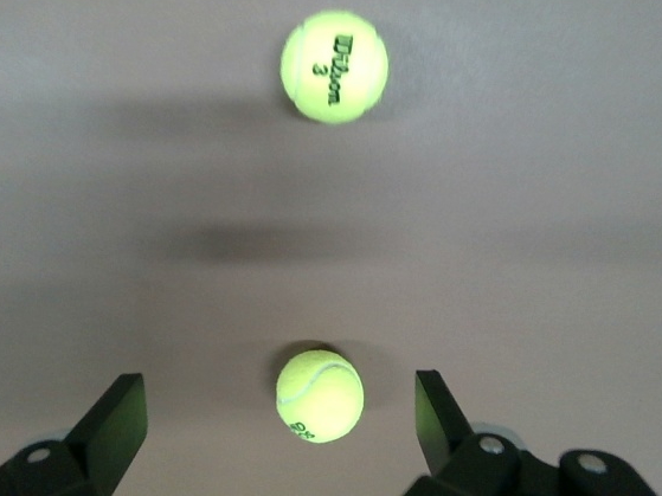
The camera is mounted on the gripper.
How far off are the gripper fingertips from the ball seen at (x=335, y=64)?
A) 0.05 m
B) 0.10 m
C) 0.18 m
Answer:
C)
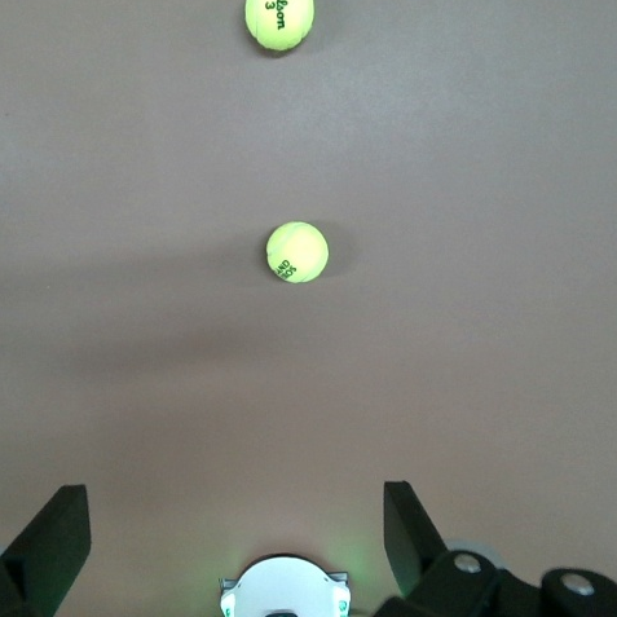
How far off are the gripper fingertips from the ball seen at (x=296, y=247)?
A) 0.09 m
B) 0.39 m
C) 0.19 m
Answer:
B)
